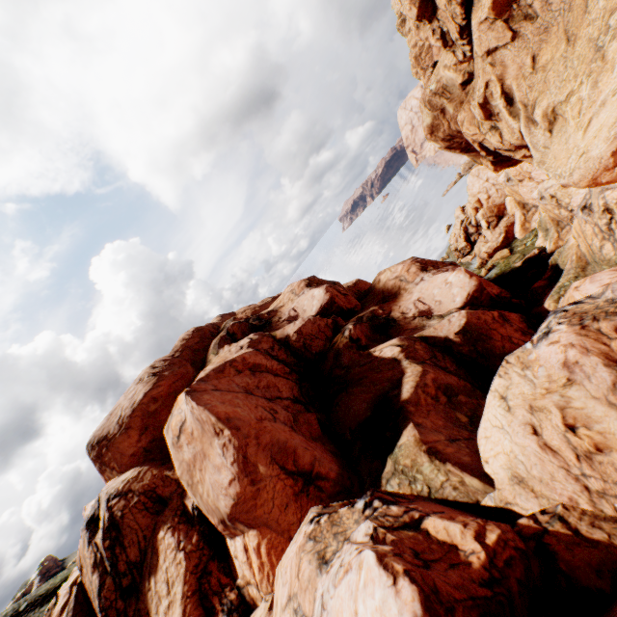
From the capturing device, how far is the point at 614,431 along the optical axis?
9.45 metres

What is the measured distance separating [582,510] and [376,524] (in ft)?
20.4

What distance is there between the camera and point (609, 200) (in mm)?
20141

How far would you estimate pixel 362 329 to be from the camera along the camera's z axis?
3078 cm

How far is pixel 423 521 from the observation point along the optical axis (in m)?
9.82

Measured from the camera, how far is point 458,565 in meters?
7.91

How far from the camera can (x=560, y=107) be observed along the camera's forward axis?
59.8 feet

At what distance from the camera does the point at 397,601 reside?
6.69 m

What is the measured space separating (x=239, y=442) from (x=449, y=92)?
40.6 m

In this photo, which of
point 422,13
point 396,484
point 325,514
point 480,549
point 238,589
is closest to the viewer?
point 480,549

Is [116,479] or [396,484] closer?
[396,484]

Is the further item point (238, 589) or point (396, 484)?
point (238, 589)

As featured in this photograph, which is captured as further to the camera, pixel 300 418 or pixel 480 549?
pixel 300 418

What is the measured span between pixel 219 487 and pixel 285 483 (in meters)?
4.49

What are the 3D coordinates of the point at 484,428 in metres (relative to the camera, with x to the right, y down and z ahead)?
(7.45, 5.08, 13.06)

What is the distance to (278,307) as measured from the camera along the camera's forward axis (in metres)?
44.3

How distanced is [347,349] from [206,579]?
782 inches

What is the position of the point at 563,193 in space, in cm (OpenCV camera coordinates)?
(2668, -1206, 3228)

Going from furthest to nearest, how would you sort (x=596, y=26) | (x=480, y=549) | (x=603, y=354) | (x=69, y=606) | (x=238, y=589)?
(x=69, y=606) → (x=238, y=589) → (x=596, y=26) → (x=603, y=354) → (x=480, y=549)

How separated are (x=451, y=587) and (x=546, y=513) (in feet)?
16.3

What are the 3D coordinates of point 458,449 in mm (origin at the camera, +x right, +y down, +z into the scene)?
(6947, 6545, 14297)

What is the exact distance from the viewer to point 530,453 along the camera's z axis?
35.1 ft

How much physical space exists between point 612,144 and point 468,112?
45.6 feet
